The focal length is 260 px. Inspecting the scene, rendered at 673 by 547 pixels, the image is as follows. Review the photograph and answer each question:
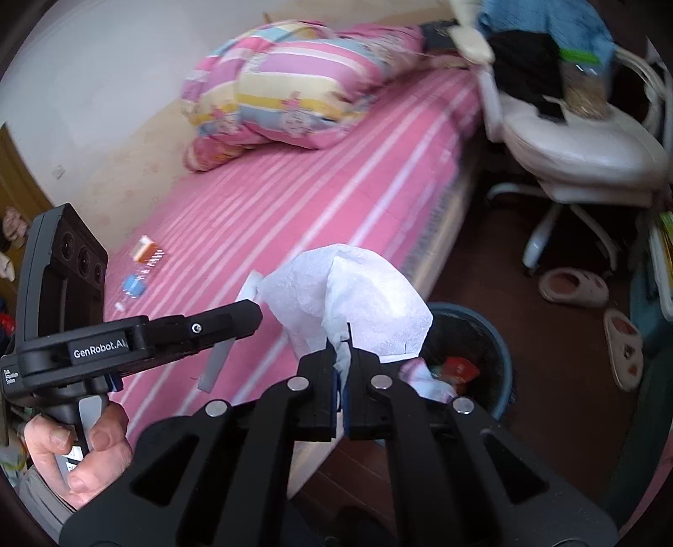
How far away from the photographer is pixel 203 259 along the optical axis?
1.605 ft

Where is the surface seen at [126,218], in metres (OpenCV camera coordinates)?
(-1.473, -0.367, 1.335)

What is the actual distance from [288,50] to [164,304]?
695mm

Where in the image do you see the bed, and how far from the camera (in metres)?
[295,219], 0.428 metres

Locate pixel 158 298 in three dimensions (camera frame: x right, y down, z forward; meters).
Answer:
(-0.401, 0.061, 0.479)

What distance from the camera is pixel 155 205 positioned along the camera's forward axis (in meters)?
1.48

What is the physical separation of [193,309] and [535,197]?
3.887 feet

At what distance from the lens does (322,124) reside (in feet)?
1.77

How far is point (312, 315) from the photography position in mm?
137

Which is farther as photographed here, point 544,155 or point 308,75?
point 308,75

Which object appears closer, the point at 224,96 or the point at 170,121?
the point at 224,96

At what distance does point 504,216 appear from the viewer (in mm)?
823

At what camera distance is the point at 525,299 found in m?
0.62

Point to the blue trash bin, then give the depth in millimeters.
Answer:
[501, 349], 334 millimeters

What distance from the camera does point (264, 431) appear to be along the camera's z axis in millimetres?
59

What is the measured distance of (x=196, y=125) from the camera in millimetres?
678

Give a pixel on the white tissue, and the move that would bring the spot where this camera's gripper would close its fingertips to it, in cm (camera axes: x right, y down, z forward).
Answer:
[349,295], offset (0.5, -2.5, -0.1)

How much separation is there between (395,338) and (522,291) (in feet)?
2.39

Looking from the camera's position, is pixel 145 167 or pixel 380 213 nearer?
pixel 380 213

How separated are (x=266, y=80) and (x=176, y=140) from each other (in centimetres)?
144.0
